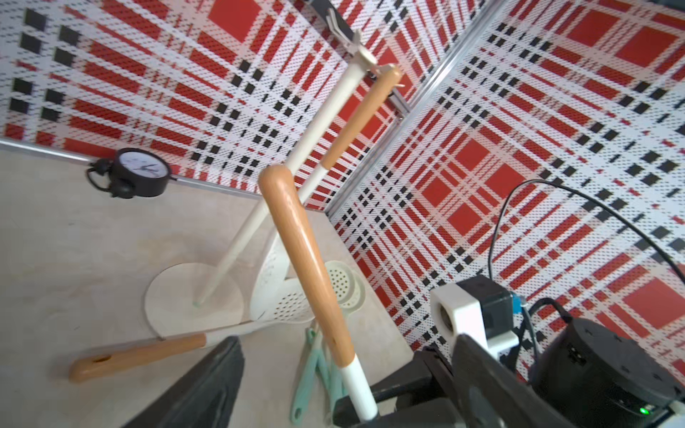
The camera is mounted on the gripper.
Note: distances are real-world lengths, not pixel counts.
> Measure the straight-line distance from point (389,193) to point (85,92). A rough figure will do.
Looks like 757 mm.
> I need to know which of point (141,361) and point (572,276) is farther from the camera.
Probably point (572,276).
> Which of these is closer to the viewer: point (258,20) or point (593,184)?
I'd say point (258,20).
